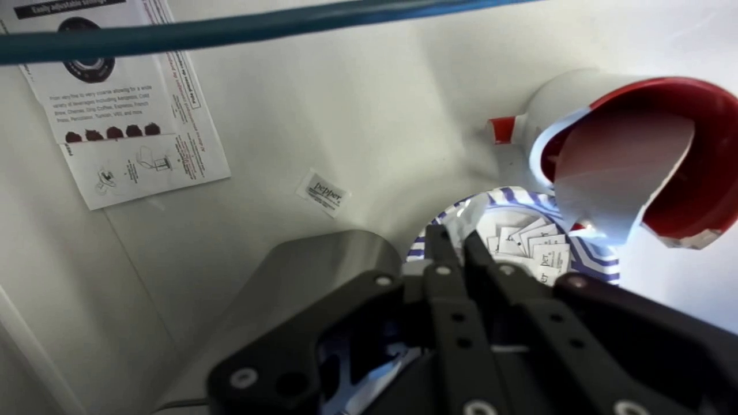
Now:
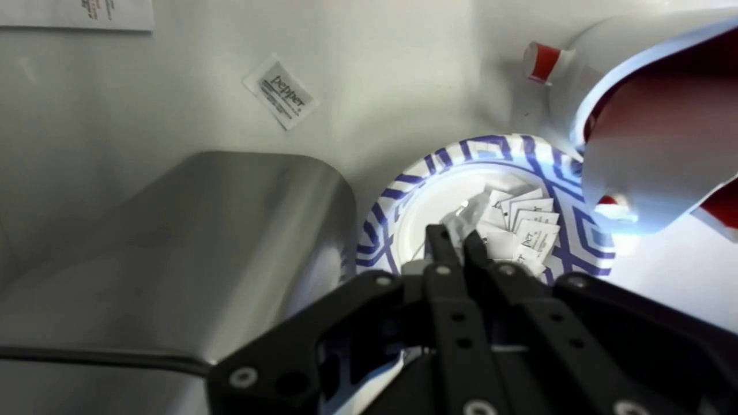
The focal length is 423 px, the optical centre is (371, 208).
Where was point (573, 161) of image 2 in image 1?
[550, 197]
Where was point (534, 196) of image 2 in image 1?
[538, 224]
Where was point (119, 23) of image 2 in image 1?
[209, 178]
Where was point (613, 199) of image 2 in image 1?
[581, 225]
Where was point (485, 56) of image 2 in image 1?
[464, 131]
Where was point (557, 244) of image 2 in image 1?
[572, 259]
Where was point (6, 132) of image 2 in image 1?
[156, 262]
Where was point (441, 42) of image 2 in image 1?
[427, 130]
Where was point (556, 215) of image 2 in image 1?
[562, 236]
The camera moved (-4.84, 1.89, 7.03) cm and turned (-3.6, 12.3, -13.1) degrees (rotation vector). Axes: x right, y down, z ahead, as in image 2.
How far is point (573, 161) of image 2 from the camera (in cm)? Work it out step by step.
In image 1: (550, 197)
Lens distortion: small
Corrected for the turn = (550, 197) rotated by (3.6, -12.3, 13.1) degrees = (452, 200)
Parallax in x = 452 − 573 = -121 px
Pixels from centre = 452 − 371 = 81 px
Depth = (focal length × move right − pixels from centre × move ahead) / parallax = (423 × (-4.84) − 81 × 7.03) / (-121) = (-2047.32 − 569.43) / (-121) = -2616.75 / (-121) = 21.6 cm
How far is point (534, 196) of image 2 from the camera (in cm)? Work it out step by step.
In image 1: (538, 224)
Lens distortion: small
Corrected for the turn = (538, 224) rotated by (3.6, -12.3, 13.1) degrees = (436, 223)
Parallax in x = 436 − 534 = -98 px
Pixels from centre = 436 − 371 = 65 px
Depth = (focal length × move right − pixels from centre × move ahead) / parallax = (423 × (-4.84) − 65 × 7.03) / (-98) = (-2047.32 − 456.95) / (-98) = -2504.27 / (-98) = 25.6 cm
